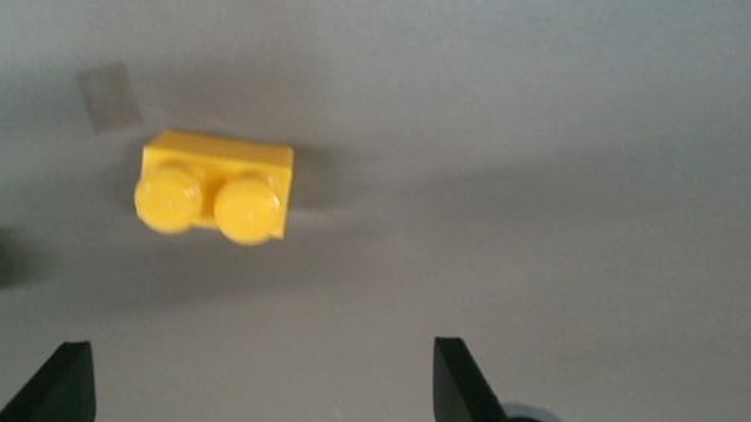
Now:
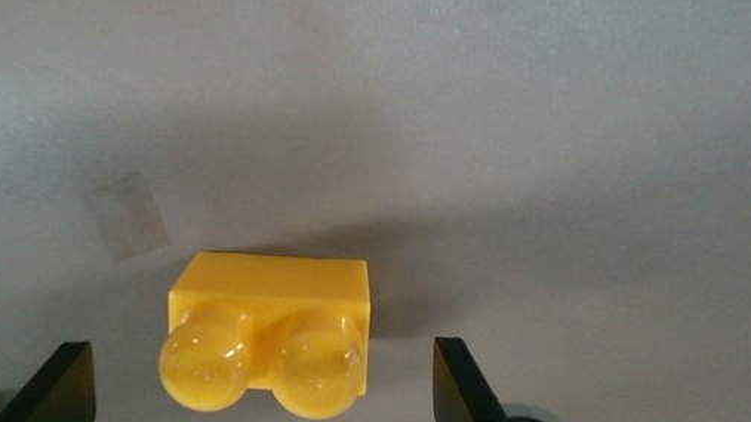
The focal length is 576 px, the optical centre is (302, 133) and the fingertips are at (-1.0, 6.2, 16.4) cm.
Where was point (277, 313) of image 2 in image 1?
[223, 172]
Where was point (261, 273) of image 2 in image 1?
[213, 145]
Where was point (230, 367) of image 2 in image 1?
[186, 202]
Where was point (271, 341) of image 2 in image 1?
[218, 189]
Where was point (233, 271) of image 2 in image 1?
[191, 142]
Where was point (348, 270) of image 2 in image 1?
[278, 150]
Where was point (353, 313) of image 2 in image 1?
[278, 174]
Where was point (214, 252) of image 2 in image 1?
[177, 130]
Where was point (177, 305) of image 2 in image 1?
[148, 158]
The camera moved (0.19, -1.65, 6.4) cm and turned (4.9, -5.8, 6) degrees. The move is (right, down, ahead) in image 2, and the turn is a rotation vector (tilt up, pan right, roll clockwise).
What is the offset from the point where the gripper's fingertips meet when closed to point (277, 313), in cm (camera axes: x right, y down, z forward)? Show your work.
In image 1: (223, 172)
Lens distortion: small
With the camera's turn undone = (223, 172) rotated by (-4.9, 5.8, -6) degrees = (288, 226)
Disparity in y = 226 - 313 = -87 px
Pixels from centre = 226 - 133 = 93 px
Depth = (focal length * move down - pixels from centre * move ahead) / disparity = (576 * (-1.65) - 93 * 6.4) / (-87) = (-950.4 - 595.2) / (-87) = -1545.6 / (-87) = 17.8 cm
Right of the camera = (x - centre x) * depth / focal length = (277 - 302) * 17.8 / 576 = -0.8 cm
Down from the camera = (y - centre y) * depth / focal length = (313 - 133) * 17.8 / 576 = 5.6 cm
From the fingertips = (right, down, depth) - fingertips = (-0.8, 5.6, 17.8) - (-1.0, 6.2, 16.4) = (0.2, -0.6, 1.4) cm
Between the fingers? maybe
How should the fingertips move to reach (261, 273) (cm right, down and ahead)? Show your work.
In image 1: (213, 145)
Lens distortion: small
With the camera's turn undone = (213, 145) rotated by (-4.9, 5.8, -6) degrees = (276, 200)
Disparity in y = 200 - 273 = -73 px
Pixels from centre = 200 - 133 = 67 px
Depth = (focal length * move down - pixels from centre * move ahead) / disparity = (576 * (-1.65) - 67 * 6.4) / (-73) = (-950.4 - 428.8) / (-73) = -1379.2 / (-73) = 18.9 cm
Right of the camera = (x - centre x) * depth / focal length = (261 - 302) * 18.9 / 576 = -1.3 cm
Down from the camera = (y - centre y) * depth / focal length = (273 - 133) * 18.9 / 576 = 4.6 cm
From the fingertips = (right, down, depth) - fingertips = (-1.3, 4.6, 18.9) - (-1.0, 6.2, 16.4) = (-0.3, -1.6, 2.5) cm
Between the fingers? no
